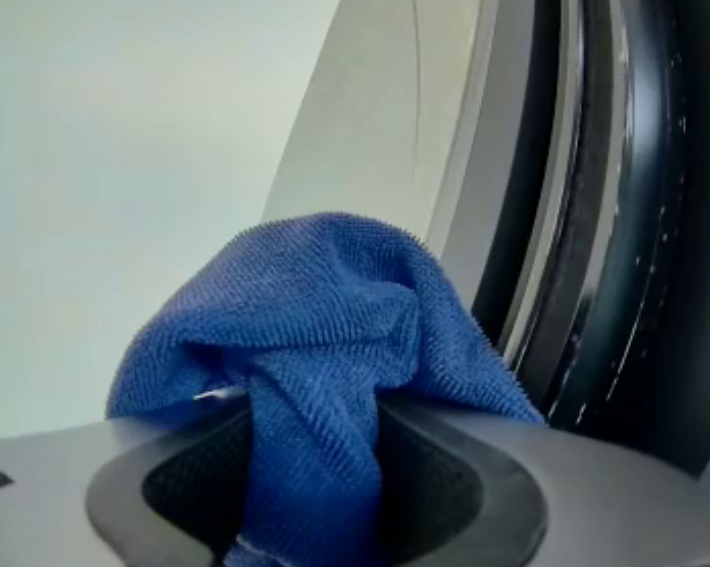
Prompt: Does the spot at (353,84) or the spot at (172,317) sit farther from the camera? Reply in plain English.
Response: The more distant is the spot at (353,84).

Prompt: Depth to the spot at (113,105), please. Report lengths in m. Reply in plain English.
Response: 0.116 m, roughly.

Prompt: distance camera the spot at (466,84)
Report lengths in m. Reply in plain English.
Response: It's roughly 0.140 m from the lens.

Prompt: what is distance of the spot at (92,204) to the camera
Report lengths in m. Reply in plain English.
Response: That's 0.127 m.

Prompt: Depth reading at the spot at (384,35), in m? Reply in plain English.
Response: Around 0.129 m.

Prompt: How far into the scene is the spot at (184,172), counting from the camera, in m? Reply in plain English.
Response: The spot at (184,172) sits about 0.132 m away.

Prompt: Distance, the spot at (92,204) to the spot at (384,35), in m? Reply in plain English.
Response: Best guess: 0.182 m.

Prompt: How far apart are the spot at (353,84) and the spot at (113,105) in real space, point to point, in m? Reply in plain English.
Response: Somewhere around 0.130 m.

